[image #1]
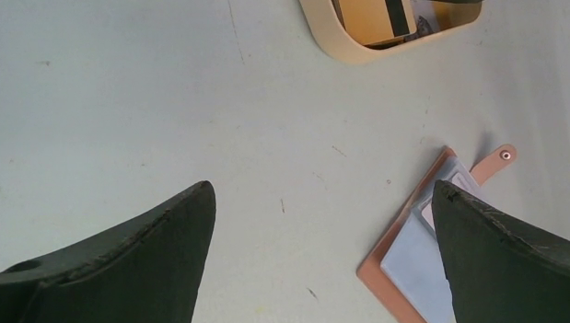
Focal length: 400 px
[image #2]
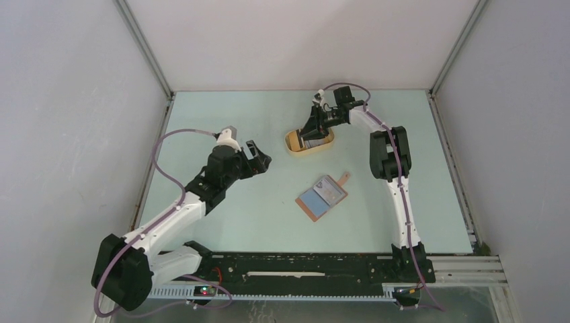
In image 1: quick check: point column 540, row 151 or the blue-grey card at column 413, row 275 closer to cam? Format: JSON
{"answer": "blue-grey card at column 413, row 275"}

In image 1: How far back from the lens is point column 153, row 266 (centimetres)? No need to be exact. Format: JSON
{"answer_cm": 10}

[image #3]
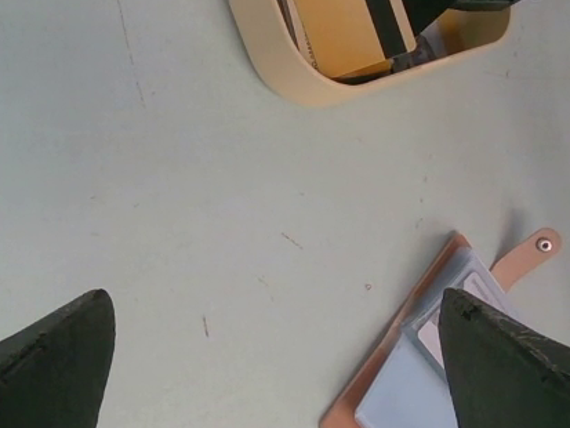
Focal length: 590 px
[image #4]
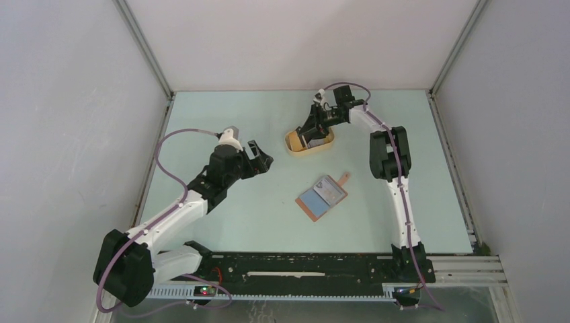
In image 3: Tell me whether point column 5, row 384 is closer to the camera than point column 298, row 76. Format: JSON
{"answer": true}

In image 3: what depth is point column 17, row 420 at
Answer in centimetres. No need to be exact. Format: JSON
{"answer_cm": 9}

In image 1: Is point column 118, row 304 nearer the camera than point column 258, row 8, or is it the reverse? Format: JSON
{"answer": "point column 118, row 304"}

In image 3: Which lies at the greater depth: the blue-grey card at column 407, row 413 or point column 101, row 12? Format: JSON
{"answer": "blue-grey card at column 407, row 413"}

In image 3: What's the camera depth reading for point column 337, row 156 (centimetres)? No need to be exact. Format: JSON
{"answer_cm": 35}

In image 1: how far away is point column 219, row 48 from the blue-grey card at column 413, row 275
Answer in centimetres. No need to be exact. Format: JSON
{"answer_cm": 24}

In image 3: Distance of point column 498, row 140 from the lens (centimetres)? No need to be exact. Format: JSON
{"answer_cm": 43}

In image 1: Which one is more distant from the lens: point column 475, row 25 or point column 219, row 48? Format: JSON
{"answer": "point column 475, row 25"}

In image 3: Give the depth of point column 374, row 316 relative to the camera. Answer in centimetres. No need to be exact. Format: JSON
{"answer_cm": 35}

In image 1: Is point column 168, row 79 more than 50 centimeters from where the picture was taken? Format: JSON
{"answer": false}

